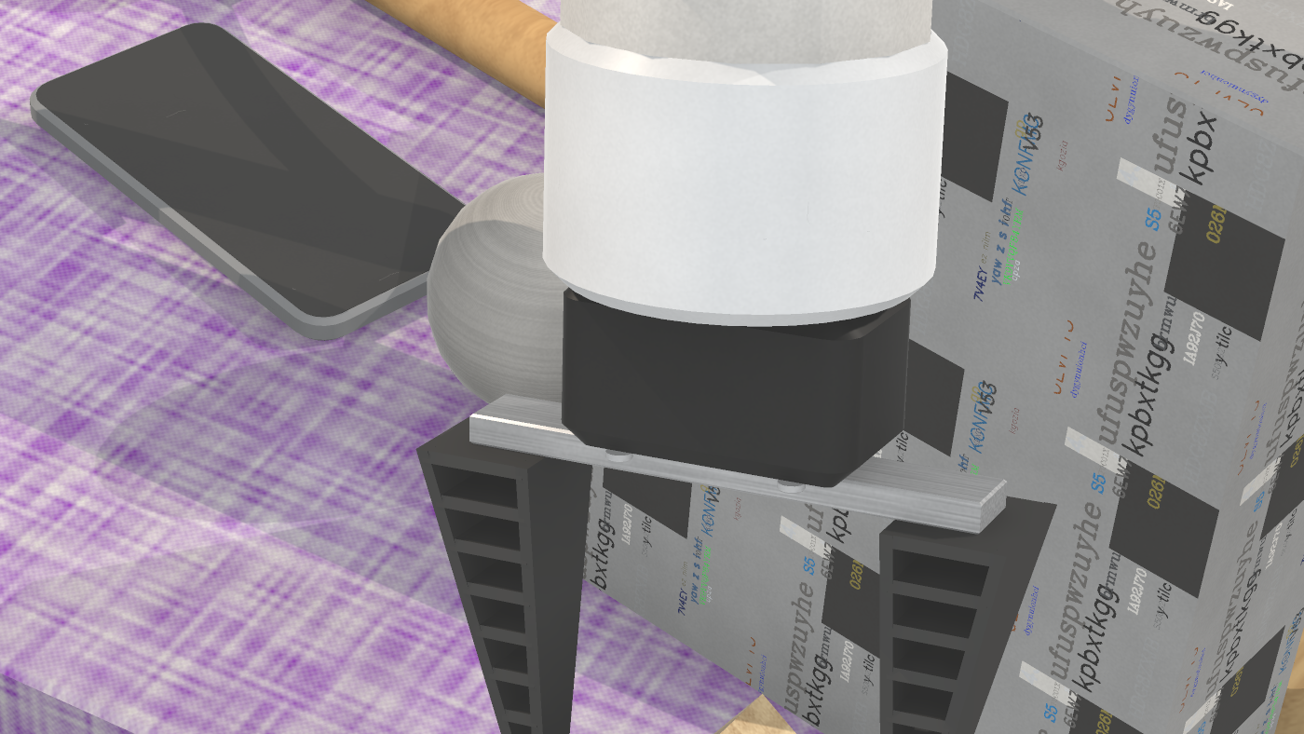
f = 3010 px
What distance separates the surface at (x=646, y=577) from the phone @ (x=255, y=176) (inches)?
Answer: 8.1 inches
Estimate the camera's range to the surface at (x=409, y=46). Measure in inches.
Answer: 37.7 inches
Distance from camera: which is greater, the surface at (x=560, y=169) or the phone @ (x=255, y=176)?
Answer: the phone @ (x=255, y=176)
